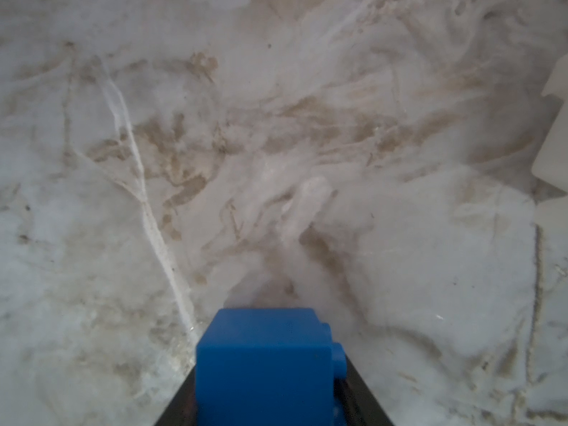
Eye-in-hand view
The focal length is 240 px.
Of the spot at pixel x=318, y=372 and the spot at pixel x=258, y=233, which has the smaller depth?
the spot at pixel x=318, y=372

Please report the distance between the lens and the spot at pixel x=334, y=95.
10.2 cm

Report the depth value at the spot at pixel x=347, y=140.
10.1 cm

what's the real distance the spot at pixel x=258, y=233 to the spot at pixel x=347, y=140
5.1 cm

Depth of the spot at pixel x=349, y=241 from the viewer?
9.9 cm

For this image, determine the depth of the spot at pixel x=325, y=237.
9.9 cm

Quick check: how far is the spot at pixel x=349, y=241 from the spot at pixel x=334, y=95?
5.6 cm

